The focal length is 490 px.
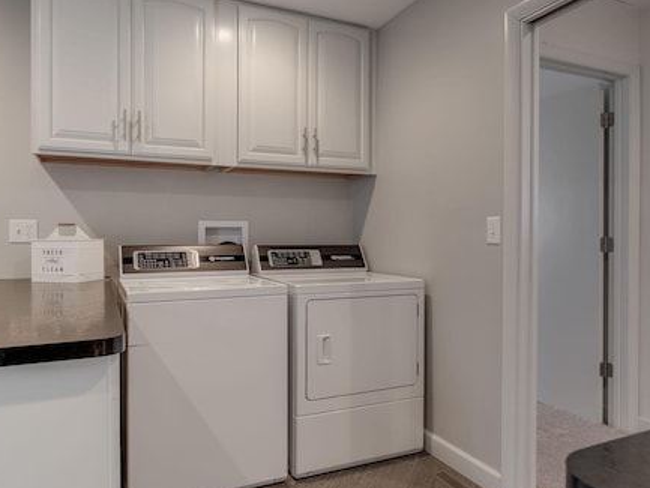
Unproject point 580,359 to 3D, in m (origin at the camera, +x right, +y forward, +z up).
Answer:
(1.51, 2.92, -0.68)

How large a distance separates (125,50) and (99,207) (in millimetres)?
802

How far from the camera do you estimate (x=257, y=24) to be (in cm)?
251

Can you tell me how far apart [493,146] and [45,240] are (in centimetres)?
200

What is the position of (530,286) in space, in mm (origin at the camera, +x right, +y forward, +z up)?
(828, 1985, -169)

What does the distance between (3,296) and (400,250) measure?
1.82 meters

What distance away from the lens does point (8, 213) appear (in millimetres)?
2360

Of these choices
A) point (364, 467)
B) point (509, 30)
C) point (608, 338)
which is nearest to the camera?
point (509, 30)

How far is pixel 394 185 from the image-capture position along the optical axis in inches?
106

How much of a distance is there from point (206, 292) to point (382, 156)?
133cm

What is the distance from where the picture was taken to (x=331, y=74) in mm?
2703

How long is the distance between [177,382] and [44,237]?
3.66ft

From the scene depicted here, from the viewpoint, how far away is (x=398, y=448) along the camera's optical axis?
2.38m

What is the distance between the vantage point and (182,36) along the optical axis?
2339 mm

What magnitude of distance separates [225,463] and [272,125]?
5.35ft

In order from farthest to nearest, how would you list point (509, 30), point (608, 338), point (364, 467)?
point (608, 338) > point (364, 467) > point (509, 30)

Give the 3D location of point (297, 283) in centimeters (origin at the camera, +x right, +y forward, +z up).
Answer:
(-13, 237, -19)

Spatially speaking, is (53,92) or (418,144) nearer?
(53,92)

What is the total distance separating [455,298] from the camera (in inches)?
89.7

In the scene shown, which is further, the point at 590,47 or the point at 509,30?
the point at 590,47

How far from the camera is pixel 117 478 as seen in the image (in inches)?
40.9

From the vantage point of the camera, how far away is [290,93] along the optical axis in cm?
260

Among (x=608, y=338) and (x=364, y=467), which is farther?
(x=608, y=338)
